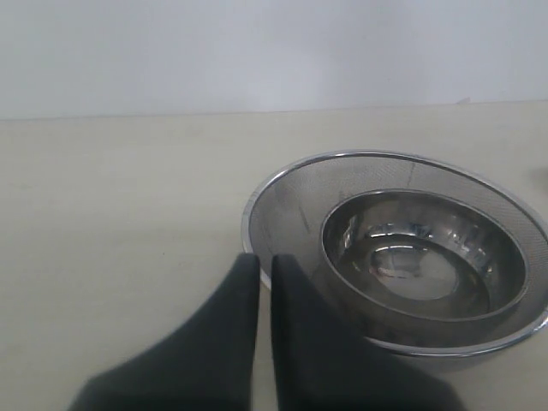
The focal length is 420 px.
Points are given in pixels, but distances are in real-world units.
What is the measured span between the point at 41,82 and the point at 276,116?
0.361 metres

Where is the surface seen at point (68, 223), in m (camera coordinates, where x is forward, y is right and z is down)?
(0.446, -0.213, 0.038)

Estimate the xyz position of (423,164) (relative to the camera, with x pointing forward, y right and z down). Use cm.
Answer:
(39.1, 13.9, -2.0)

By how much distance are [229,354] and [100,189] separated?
47.7 centimetres

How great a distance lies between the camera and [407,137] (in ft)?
1.991

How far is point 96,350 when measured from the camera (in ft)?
1.027

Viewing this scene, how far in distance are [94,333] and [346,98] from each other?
51.6cm

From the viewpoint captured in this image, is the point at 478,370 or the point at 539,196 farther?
the point at 539,196

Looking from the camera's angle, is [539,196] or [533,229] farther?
[539,196]

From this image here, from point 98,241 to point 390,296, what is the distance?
0.284 meters

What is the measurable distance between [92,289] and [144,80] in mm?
385

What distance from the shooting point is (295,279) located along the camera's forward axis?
0.327 feet

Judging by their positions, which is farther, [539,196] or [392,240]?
[539,196]

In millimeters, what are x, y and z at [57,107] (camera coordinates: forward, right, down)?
(670, -338, -125)

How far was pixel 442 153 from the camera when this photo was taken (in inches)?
22.17

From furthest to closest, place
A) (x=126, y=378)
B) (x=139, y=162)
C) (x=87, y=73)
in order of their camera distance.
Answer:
(x=87, y=73)
(x=139, y=162)
(x=126, y=378)

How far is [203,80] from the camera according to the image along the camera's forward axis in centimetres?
65.9

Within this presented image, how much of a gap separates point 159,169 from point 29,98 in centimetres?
28.4

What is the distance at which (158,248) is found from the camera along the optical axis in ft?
1.341

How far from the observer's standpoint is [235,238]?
419 mm

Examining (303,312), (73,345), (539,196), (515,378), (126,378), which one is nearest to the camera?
(126,378)

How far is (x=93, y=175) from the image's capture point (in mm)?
529

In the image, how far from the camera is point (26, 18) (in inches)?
23.19
